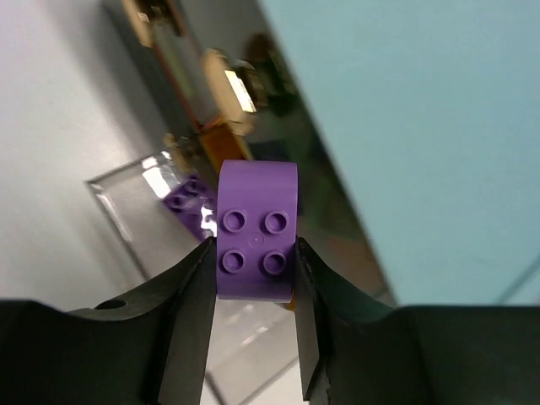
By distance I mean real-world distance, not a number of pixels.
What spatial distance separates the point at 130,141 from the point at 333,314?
0.979 ft

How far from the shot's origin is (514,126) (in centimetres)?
17.6

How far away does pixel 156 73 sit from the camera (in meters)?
0.324

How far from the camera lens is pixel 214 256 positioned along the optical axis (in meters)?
0.130

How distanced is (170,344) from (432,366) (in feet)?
0.192

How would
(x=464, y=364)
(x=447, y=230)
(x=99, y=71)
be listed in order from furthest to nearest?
(x=99, y=71)
(x=447, y=230)
(x=464, y=364)

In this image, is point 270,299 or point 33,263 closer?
point 270,299

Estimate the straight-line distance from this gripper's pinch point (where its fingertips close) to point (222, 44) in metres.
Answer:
0.098

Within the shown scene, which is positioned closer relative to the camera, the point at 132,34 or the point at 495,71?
the point at 495,71

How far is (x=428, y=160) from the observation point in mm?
149

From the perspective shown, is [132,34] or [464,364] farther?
[132,34]

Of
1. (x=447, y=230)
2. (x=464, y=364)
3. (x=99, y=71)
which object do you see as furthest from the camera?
(x=99, y=71)

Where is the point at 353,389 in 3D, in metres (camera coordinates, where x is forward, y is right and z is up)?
(0.055, 0.014, -0.030)

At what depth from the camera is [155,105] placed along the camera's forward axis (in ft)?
1.059

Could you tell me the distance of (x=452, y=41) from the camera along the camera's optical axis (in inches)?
6.23

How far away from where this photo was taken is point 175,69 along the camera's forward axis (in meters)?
0.230

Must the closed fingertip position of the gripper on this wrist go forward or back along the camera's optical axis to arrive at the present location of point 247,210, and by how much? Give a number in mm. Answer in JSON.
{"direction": "back", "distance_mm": 18}

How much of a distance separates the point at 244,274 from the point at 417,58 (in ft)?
0.403

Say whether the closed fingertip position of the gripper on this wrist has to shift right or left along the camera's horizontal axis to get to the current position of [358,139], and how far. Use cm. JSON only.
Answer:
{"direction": "right", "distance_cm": 4.2}

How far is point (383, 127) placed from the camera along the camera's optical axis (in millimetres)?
139

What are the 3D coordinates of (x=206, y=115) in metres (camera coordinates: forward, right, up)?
(0.227, -0.044, 0.064)

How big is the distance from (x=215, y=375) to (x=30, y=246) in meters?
0.212

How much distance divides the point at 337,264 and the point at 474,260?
2.62 inches

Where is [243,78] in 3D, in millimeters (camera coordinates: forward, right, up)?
(143, -12, 56)

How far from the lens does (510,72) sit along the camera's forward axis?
176 mm

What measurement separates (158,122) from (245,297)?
0.801 ft

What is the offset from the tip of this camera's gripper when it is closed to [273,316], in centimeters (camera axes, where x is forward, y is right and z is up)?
(21.8, 1.0, -10.5)
